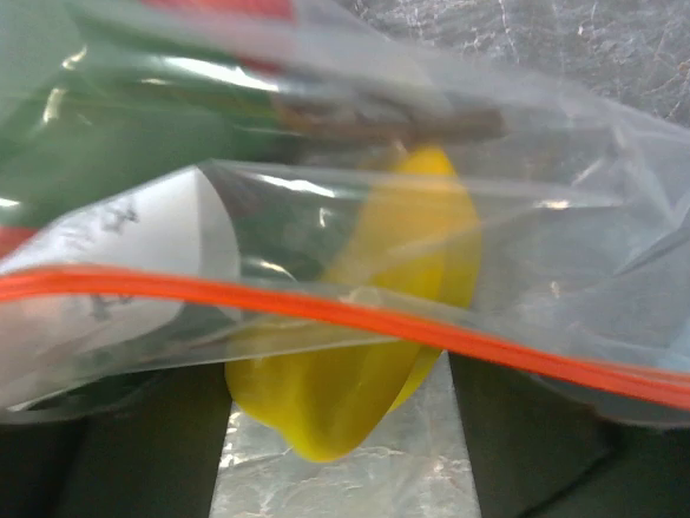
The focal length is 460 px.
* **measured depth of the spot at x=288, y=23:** 17 cm
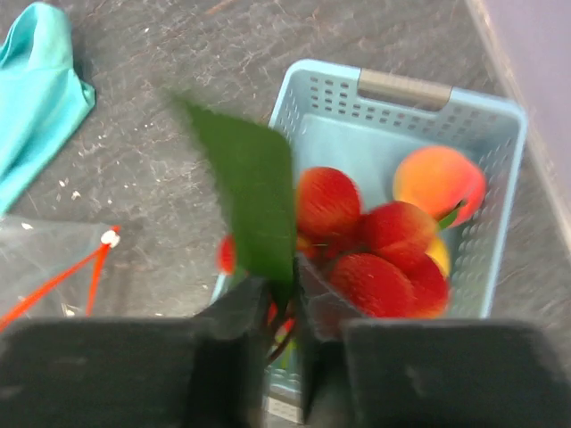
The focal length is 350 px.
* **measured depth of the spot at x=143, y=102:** 43 cm
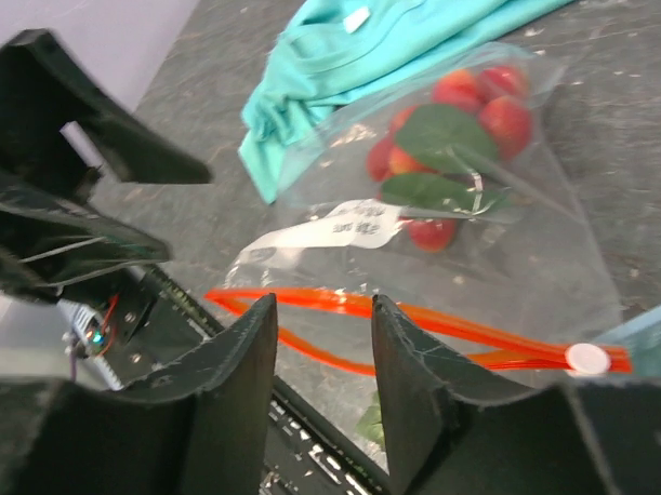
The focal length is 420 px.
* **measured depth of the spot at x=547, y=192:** 31 cm
